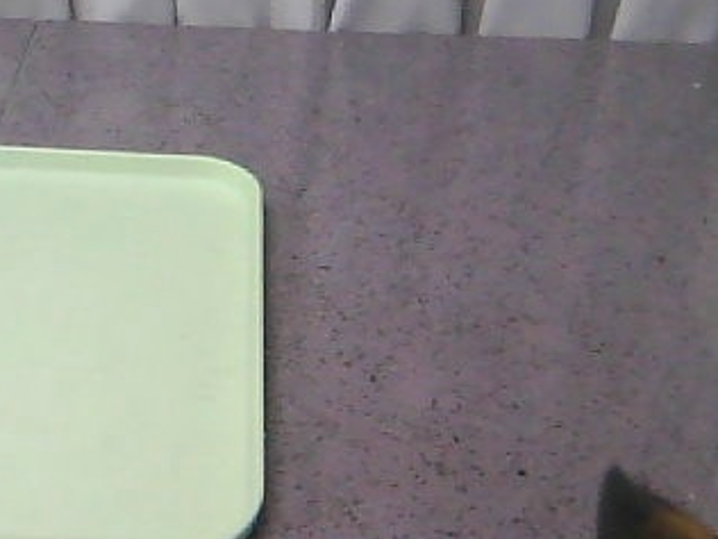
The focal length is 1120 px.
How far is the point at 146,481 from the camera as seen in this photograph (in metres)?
0.39

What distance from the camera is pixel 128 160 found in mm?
557

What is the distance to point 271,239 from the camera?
0.53 m

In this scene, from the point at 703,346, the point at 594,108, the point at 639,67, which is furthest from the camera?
the point at 639,67

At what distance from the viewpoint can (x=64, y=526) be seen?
0.36m

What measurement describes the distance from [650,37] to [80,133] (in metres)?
0.39

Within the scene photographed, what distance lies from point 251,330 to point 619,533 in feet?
1.17

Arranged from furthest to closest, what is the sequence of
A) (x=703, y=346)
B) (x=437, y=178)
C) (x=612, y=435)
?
(x=437, y=178)
(x=703, y=346)
(x=612, y=435)

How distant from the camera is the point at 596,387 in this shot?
1.516ft

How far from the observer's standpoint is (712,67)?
2.447ft

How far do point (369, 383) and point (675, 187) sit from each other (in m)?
0.24

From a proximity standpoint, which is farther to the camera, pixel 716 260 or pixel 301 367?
pixel 716 260

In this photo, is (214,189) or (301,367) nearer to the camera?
(301,367)

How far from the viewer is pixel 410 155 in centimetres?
61.4

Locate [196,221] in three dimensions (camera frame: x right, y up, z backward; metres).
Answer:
(-0.078, 0.023, -0.531)

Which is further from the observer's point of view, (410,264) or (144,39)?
(144,39)

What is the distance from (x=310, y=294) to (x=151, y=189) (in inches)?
4.35

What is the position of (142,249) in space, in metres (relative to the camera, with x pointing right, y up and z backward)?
(-0.100, 0.009, -0.507)

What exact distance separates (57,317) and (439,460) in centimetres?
16.8

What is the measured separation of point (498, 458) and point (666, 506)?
0.31 metres

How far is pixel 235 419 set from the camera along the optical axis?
1.373 feet

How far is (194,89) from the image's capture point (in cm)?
65.7

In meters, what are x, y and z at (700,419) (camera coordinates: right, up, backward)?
(0.131, -0.058, -0.453)
